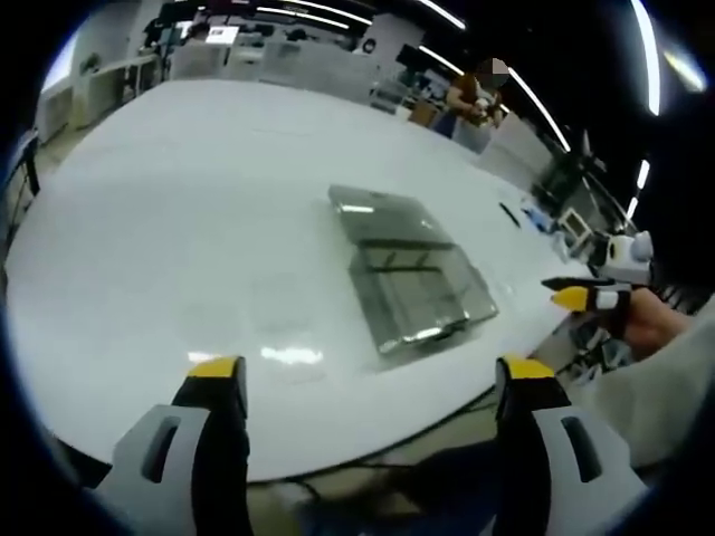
Looking through the camera, the spot at pixel (465, 386) is about 0.228 m away.
Measured from the camera, the farther of the spot at pixel (223, 87) and the spot at pixel (398, 237) is the spot at pixel (223, 87).
The z-distance from the camera to the spot at pixel (284, 140) is 0.439 m.
